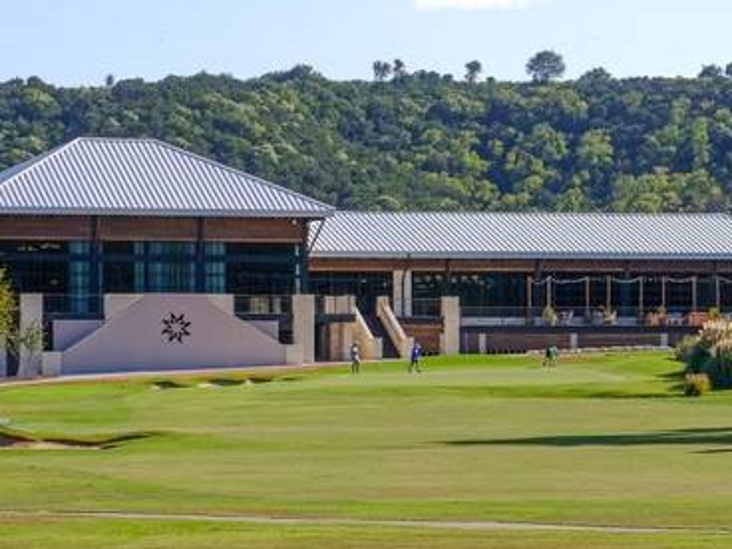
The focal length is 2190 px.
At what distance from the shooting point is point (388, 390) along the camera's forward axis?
255 feet

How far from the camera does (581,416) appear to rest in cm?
6322

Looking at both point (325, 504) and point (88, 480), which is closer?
point (325, 504)

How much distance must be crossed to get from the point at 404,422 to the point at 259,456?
13.6m

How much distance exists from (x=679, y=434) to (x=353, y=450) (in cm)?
945

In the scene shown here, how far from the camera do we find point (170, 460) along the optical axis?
47.6 metres

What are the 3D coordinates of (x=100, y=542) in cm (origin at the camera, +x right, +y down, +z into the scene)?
(-359, 361, 3012)

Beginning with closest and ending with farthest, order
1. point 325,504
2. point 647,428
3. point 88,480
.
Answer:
point 325,504, point 88,480, point 647,428

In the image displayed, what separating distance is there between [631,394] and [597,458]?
3041cm

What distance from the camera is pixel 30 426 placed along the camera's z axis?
61.6 m

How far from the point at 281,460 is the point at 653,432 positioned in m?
12.4

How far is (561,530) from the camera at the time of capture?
97.6ft

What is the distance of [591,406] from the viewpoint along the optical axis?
6855cm

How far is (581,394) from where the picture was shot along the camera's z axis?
76.6 metres

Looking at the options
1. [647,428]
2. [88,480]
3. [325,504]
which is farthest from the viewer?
[647,428]

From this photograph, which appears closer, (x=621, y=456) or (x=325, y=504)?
(x=325, y=504)

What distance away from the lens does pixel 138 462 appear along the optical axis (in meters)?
47.3

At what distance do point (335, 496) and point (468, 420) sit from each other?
25044 mm

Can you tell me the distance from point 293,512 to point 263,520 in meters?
1.61

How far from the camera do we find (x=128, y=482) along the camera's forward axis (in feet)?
135

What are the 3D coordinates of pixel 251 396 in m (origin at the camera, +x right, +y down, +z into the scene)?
(-3.97, 4.24, 76.85)

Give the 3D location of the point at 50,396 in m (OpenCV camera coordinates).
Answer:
(-11.37, 4.39, 79.95)
